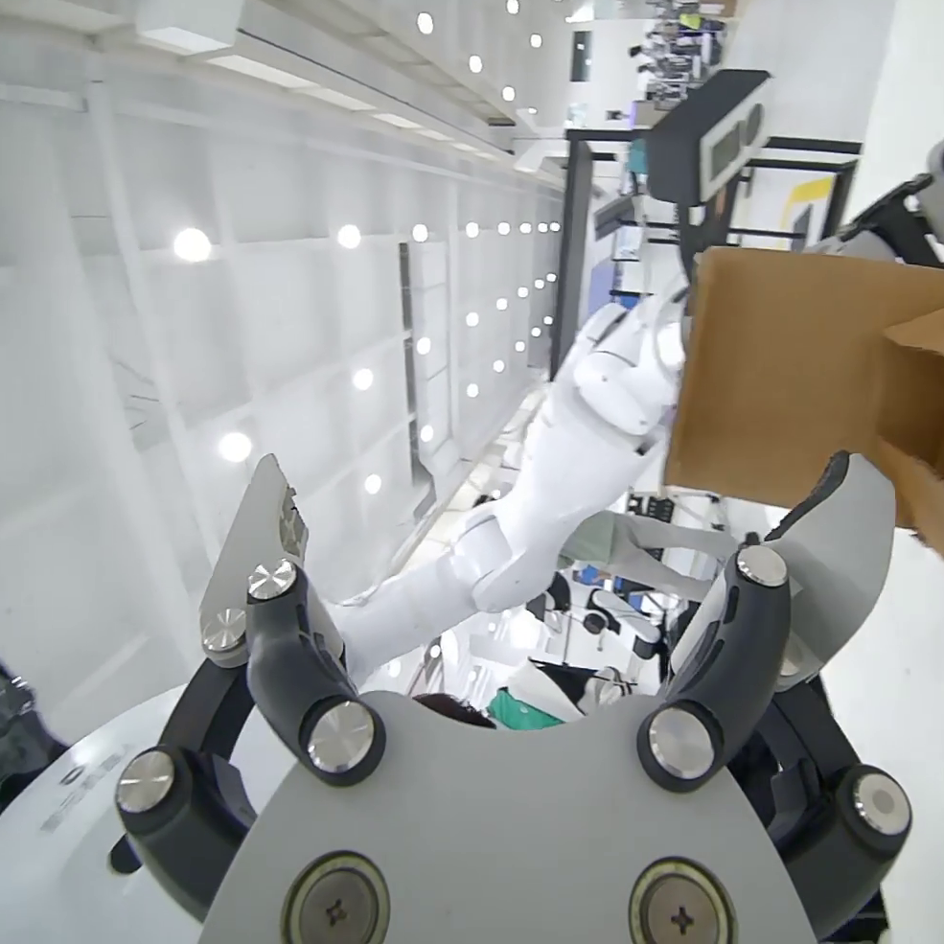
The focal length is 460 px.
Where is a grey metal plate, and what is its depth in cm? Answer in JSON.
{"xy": [495, 837], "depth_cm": 5.1}
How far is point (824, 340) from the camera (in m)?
0.16
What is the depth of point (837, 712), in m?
0.32
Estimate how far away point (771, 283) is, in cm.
16.5
